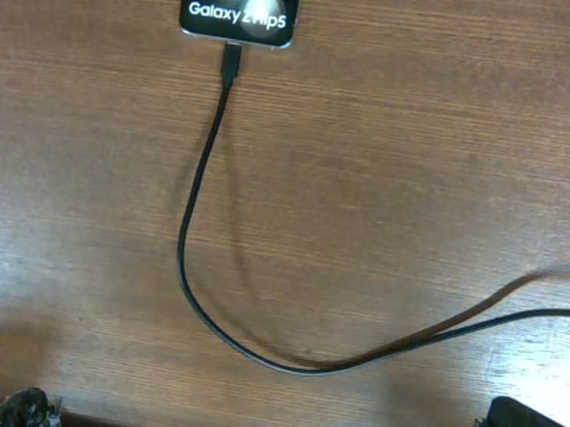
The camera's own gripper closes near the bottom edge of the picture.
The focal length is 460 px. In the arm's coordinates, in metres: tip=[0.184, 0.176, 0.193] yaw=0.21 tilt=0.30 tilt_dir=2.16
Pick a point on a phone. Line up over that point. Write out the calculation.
Phone: pixel (254, 21)
Where the gripper would land: (309, 257)
Gap right in the picture ≈ -0.035 m
Gap up in the picture ≈ 0.144 m
Picture right, in the arm's axes = (cos(yaw), sin(yaw)) = (cos(0.21), sin(0.21)) = (0.978, 0.208)
Picture up, in the arm's axes = (-sin(yaw), cos(yaw)) = (-0.208, 0.978)
Move = gap right · picture right + gap up · picture up = -0.035 · (0.978, 0.208) + 0.144 · (-0.208, 0.978) = (-0.064, 0.134) m
Target = tip + move = (0.184, 0.176) + (-0.064, 0.134) = (0.120, 0.310) m
Distance to move = √((-0.064)² + 0.134²) = 0.148 m
Lined up already (within 0.02 m)? 0.148 ≥ 0.02, so no
